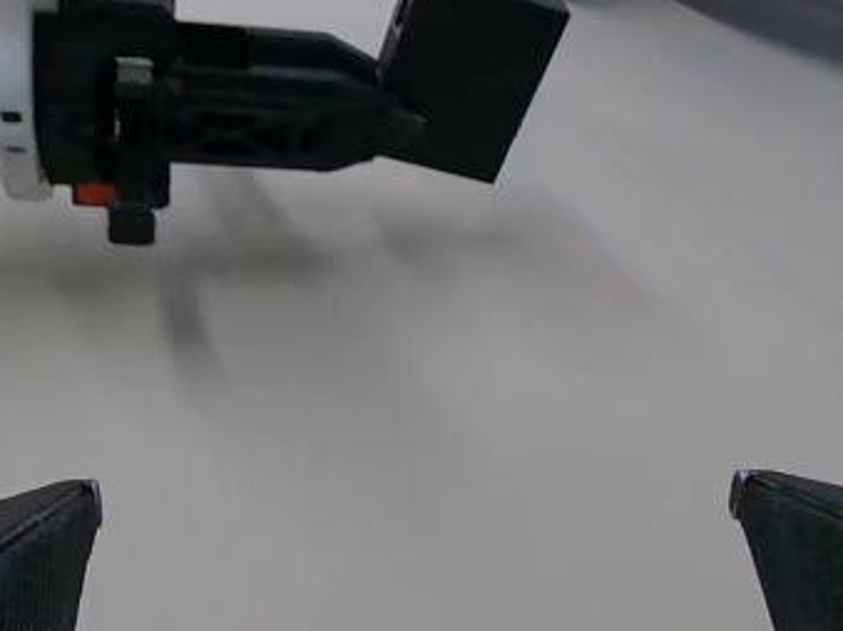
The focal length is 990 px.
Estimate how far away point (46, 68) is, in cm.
25.2
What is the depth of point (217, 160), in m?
0.278
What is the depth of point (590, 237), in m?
0.333
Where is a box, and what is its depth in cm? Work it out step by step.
Location: (483, 60)
Edge pixels: (384, 43), (532, 96)
Size in pixels = √((532 − 384)² + (96 − 43)²) = 157 px
Actual size ≈ 4.7 cm
Distance = focal length × actual size / size in pixels = 990 × 4.7 / 157 = 29.6 cm
